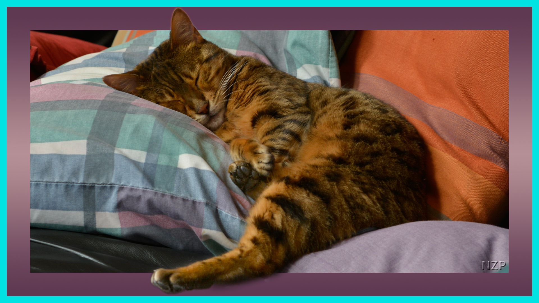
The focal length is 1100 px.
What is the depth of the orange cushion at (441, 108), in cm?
146.5
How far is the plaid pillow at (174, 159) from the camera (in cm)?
140.4
